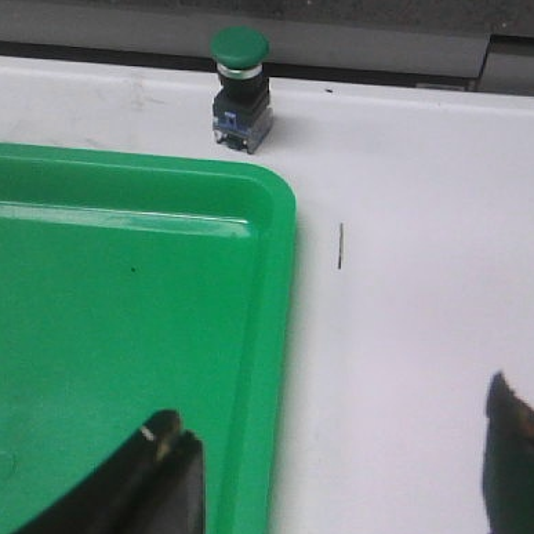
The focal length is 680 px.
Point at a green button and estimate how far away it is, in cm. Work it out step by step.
Pixel: (239, 47)
Edge pixels: (211, 47), (268, 47)
Size in the image = 268 − 211 = 57 px
Real size ≈ 3.5 cm
Distance = focal length × real size / size in the image = 680 × 3.5 / 57 = 41.8 cm
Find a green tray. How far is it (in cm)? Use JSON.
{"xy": [79, 291], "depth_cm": 39.2}
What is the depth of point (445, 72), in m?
0.530
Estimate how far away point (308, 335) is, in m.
0.386
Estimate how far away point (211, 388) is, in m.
0.360
